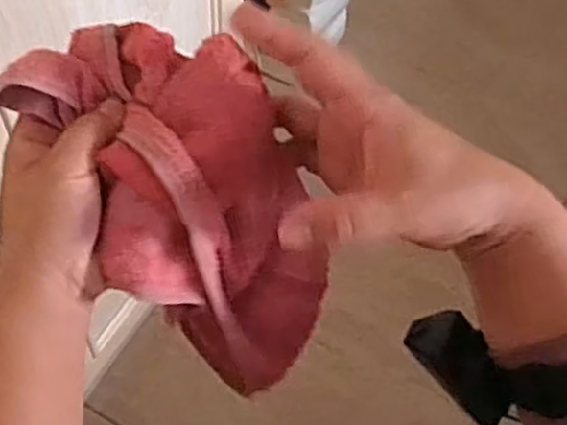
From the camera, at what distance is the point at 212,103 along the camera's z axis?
37.3 centimetres

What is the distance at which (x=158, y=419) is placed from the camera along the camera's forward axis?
37.08 inches

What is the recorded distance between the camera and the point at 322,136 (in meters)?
0.40

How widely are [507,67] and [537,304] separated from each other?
1.01 meters

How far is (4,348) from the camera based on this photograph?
356 mm

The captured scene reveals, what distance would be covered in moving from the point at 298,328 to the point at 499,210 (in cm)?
14.9

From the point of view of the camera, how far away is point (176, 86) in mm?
373

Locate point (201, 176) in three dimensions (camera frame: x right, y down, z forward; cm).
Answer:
(-4.1, -1.8, 37.1)

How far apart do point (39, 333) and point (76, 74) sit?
5.42 inches

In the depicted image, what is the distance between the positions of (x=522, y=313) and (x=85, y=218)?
0.22 metres

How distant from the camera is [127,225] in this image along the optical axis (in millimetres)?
371

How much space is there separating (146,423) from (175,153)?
65.5cm

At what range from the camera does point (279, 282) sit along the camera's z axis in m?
0.43

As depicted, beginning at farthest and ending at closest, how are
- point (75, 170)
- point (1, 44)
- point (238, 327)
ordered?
point (1, 44) > point (238, 327) > point (75, 170)

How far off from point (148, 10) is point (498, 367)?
419 mm

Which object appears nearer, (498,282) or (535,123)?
(498,282)

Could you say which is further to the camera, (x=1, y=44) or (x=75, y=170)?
(x=1, y=44)

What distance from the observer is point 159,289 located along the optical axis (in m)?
0.38

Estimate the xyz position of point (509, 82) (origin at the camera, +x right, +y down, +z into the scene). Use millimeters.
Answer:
(376, -220, 1285)

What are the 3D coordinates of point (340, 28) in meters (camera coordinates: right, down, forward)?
(0.093, -0.310, 1.254)

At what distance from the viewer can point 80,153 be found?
1.205ft

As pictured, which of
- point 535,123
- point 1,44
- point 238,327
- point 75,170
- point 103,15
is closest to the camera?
point 75,170

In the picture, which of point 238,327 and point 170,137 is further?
point 238,327
